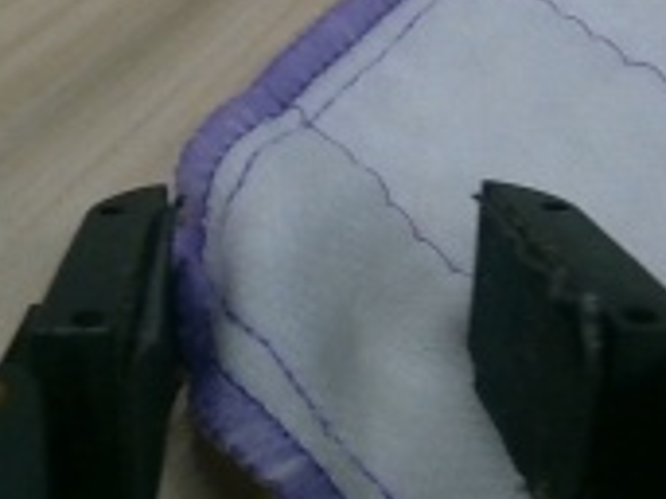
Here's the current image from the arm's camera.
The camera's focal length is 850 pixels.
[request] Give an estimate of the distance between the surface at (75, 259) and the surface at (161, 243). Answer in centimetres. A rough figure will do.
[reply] About 1 centimetre.
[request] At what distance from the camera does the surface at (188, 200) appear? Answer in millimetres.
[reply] Estimated at 116 millimetres.
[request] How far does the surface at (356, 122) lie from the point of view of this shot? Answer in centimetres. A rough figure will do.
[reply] Approximately 13 centimetres.
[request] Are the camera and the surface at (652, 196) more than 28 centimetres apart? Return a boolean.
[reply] False
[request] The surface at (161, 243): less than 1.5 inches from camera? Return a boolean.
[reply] False
